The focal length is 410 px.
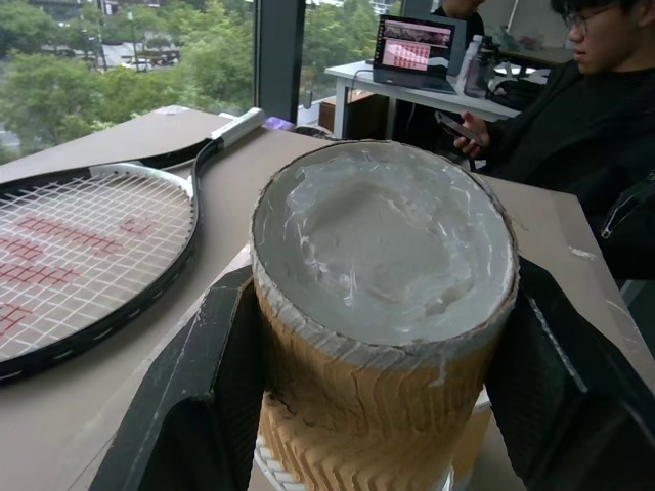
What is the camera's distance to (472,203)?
82 millimetres

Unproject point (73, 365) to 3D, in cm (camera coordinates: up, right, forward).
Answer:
(-8.2, -17.8, 27.9)

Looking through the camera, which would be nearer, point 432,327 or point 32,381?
point 432,327

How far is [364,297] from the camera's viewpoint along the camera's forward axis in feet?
0.230

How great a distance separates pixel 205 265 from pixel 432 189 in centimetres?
34.0

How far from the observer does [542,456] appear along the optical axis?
0.065 m

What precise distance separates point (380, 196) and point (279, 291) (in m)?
0.032

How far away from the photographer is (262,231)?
76mm

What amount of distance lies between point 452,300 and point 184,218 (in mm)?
421

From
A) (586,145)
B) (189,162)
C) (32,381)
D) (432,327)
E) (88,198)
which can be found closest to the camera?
(432,327)

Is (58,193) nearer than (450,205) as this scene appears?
No

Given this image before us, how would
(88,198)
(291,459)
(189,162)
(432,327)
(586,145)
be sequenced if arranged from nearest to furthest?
(432,327), (291,459), (88,198), (189,162), (586,145)

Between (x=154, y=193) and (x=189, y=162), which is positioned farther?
(x=189, y=162)

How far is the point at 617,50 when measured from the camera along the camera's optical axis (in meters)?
0.812

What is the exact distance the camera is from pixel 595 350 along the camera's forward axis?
6.2 cm

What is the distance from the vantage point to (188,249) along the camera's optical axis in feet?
1.291

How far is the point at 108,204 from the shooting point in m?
0.453

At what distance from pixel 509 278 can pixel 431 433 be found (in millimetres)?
33

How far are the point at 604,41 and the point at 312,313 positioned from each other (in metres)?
1.029

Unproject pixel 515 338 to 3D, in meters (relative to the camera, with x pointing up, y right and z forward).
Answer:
(-0.016, 0.034, 0.073)

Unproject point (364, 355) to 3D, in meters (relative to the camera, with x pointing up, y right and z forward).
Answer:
(-0.017, 0.006, 0.063)

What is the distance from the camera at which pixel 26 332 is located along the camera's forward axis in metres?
0.289

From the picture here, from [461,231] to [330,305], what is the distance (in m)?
0.031
